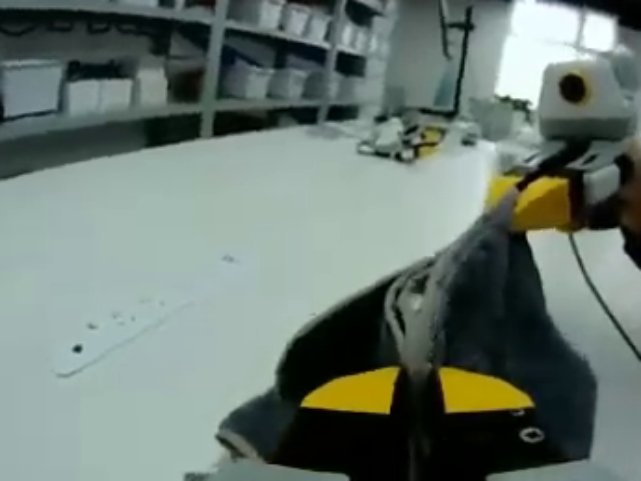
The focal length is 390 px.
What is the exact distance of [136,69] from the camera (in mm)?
2171

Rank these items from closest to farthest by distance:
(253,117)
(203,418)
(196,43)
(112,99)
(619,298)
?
(203,418)
(619,298)
(112,99)
(196,43)
(253,117)

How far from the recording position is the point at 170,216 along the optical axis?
1.912 ft

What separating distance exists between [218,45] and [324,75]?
1.51 metres

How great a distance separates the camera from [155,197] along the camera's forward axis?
2.131 ft

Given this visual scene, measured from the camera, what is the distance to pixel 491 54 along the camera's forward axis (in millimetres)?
4792

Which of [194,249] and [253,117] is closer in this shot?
[194,249]

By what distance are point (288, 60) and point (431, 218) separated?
3.56 meters

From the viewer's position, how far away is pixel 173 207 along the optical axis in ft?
2.04

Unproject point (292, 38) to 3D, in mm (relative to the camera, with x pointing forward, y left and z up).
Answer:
(2852, 286, 1582)

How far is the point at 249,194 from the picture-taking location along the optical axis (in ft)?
2.37

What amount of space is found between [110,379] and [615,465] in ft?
1.27

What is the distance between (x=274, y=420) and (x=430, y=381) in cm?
15.3

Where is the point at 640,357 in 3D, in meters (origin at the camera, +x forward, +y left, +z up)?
(0.306, -0.327, -0.140)

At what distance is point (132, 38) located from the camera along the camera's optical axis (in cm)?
230.5

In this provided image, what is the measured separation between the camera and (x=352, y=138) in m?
1.41

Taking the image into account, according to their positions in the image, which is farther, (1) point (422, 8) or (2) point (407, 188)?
(1) point (422, 8)
